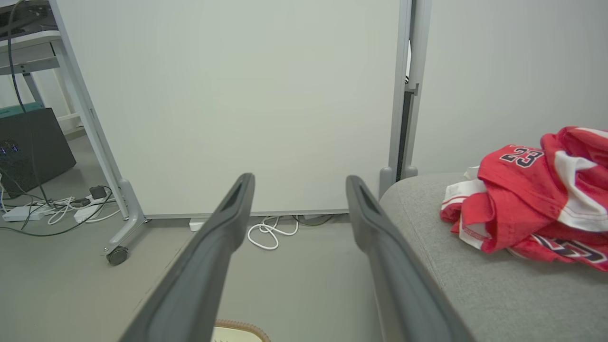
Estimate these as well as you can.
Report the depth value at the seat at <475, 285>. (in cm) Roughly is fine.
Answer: 25 cm.
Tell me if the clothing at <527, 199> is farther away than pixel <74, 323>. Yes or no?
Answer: No.
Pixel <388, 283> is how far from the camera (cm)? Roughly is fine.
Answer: 6 cm.
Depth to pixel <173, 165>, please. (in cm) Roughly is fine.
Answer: 82 cm.
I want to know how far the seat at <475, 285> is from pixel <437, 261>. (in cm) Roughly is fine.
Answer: 5 cm.
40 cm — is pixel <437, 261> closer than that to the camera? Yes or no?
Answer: Yes.
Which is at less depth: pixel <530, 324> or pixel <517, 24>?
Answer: Pixel <530, 324>.
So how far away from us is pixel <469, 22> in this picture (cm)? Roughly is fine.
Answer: 57 cm.
